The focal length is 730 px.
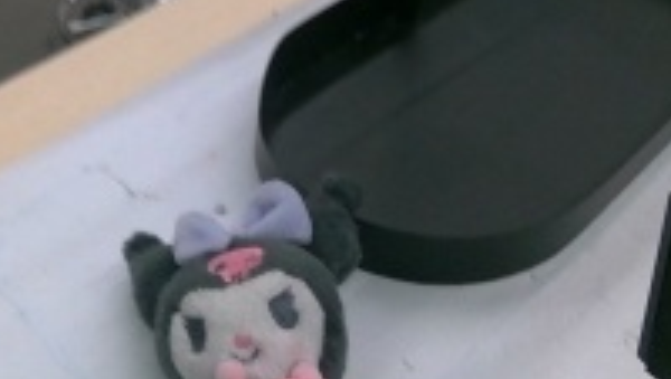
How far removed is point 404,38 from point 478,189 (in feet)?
0.364

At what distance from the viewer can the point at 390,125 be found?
354 millimetres

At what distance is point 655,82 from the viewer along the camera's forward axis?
38.4 cm

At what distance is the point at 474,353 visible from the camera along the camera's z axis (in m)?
0.273

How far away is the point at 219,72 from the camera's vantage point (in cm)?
37.8

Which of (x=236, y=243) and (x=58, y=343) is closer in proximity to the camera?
(x=236, y=243)

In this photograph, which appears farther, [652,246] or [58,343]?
[652,246]

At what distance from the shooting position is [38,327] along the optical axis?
0.879ft

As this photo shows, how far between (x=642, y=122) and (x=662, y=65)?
0.160 feet

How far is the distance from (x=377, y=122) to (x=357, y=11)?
65 mm

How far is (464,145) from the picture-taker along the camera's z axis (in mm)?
346

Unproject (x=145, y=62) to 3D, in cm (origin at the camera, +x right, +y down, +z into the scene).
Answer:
(-11.1, -7.4, 41.2)

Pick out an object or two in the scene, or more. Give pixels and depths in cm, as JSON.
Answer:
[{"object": "black oval tray", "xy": [518, 92], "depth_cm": 37.4}, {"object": "plush toy", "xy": [253, 373], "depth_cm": 21.0}]

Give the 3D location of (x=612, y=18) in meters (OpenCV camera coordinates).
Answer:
(0.147, -0.093, 0.419)

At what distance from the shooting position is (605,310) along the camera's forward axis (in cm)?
28.9

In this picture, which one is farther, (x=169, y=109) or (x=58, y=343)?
(x=169, y=109)

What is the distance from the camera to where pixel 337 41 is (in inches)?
14.97

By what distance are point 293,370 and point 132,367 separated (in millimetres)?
79
